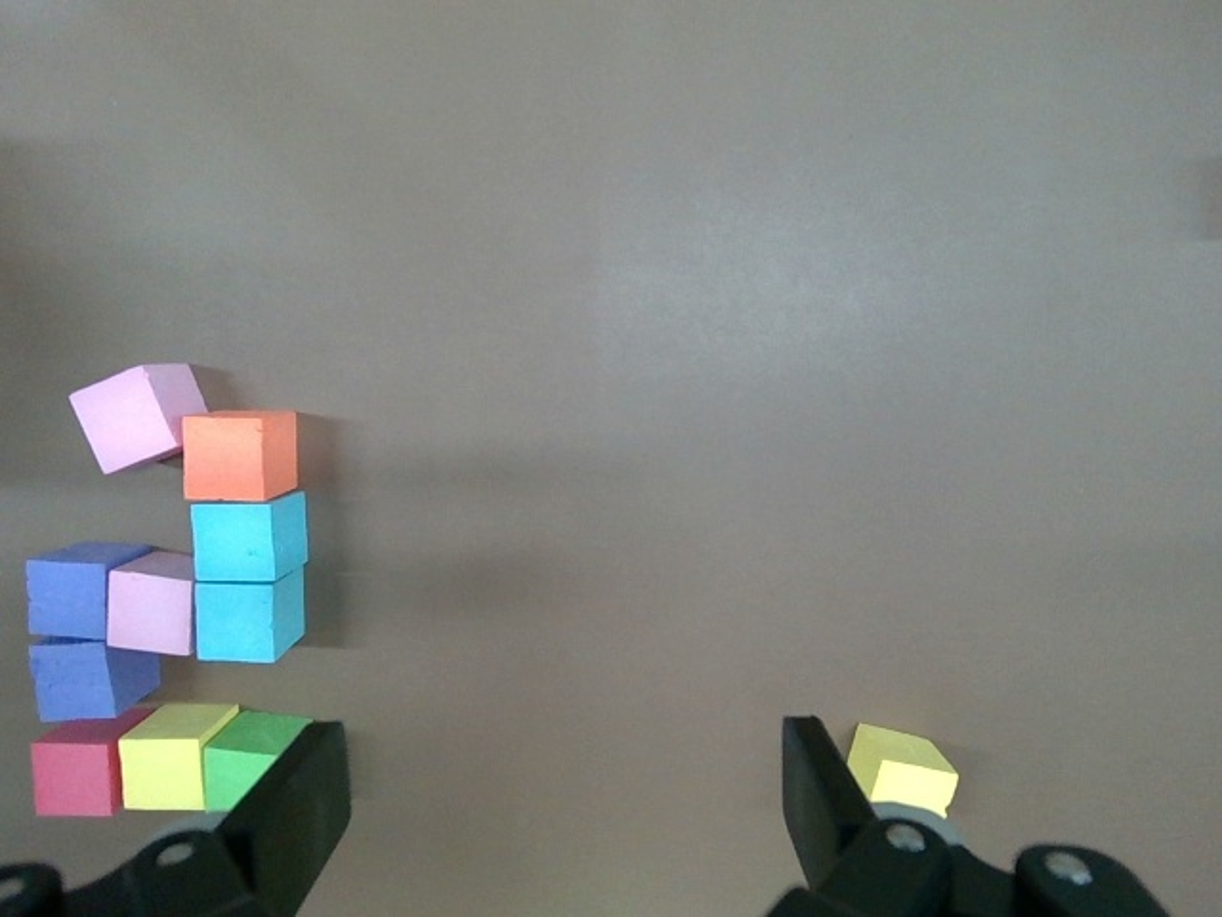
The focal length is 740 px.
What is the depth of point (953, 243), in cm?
56.9
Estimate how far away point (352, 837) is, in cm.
64.1
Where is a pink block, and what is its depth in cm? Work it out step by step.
Location: (128, 411)
Opposite edges: (125, 370), (159, 457)
Size in pixels = √((159 − 125)² + (457 − 370)²) = 93 px
Real size ≈ 6.6 cm
Depth = focal length × real size ÷ size in pixels = 740 × 6.6 ÷ 93 = 52.5 cm
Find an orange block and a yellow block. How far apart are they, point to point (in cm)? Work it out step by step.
Orange block: at (239, 453), depth ≈ 53.6 cm
Yellow block: at (163, 749), depth ≈ 56.8 cm
Offset in the image plane ≈ 24.2 cm
Depth offset = 56.8 − 53.6 = 3.2 cm
Straight-line distance = √(offset in the image plane² + depth offset²) = √(24.2² + 3.2²) = 24.4 cm
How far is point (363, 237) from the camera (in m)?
0.572
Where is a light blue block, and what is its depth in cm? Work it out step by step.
Location: (249, 543)
Opposite edges: (248, 502), (253, 581)
Size in pixels = √((253 − 248)² + (581 − 502)²) = 79 px
Real size ≈ 5.9 cm
Depth = focal length × real size ÷ size in pixels = 740 × 5.9 ÷ 79 = 55.3 cm
